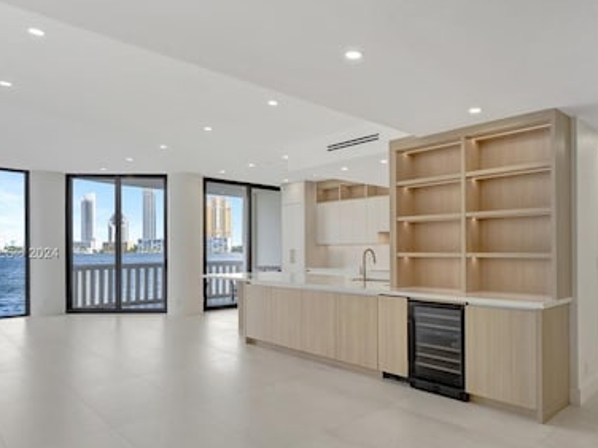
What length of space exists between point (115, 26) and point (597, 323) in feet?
14.7

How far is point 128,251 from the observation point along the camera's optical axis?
32.4 ft

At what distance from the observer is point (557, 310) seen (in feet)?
10.6

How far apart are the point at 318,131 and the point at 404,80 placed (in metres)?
2.83

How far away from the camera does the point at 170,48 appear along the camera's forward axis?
9.03 feet

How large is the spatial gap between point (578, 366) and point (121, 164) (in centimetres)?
814

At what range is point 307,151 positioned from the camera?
650 cm

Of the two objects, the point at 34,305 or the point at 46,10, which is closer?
the point at 46,10

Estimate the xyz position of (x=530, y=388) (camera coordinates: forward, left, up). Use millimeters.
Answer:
(3044, -1824, -1297)

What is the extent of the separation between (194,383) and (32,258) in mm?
6661

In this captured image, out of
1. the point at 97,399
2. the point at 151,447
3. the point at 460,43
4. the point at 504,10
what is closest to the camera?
the point at 504,10

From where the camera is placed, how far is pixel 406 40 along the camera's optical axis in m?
2.44

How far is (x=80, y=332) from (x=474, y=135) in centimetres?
674

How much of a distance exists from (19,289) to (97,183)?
262cm

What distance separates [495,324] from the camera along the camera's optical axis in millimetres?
3334

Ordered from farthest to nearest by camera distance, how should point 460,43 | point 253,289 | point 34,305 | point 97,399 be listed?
point 34,305
point 253,289
point 97,399
point 460,43

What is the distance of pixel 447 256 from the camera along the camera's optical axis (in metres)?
4.21

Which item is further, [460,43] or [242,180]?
[242,180]

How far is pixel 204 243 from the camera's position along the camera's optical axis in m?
9.74

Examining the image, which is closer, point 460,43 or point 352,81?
point 460,43

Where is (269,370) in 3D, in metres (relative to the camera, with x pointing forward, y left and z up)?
(4.73, 0.29, -1.64)

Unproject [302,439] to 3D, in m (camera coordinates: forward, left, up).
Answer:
(2.92, -0.04, -1.51)

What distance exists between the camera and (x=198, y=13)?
2336 mm
